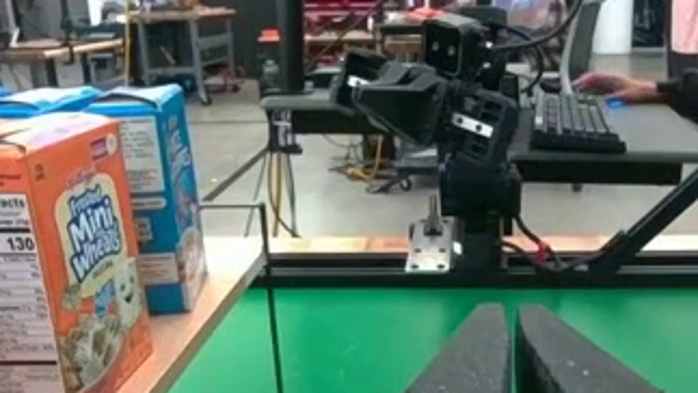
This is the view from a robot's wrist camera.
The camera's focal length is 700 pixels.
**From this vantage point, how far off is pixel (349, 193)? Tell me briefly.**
407.6 centimeters or so.

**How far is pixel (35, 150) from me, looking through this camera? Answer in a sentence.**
It's about 29.5 centimeters away.

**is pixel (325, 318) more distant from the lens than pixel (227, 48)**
nope

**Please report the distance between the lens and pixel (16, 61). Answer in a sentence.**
Pixel (16, 61) sits about 479.3 centimeters away.

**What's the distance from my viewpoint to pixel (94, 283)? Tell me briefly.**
Roughly 33.2 centimeters.

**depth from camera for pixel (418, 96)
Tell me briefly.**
60.0 centimeters, roughly.

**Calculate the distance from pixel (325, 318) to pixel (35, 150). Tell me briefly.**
Around 46.9 centimeters, point to point.

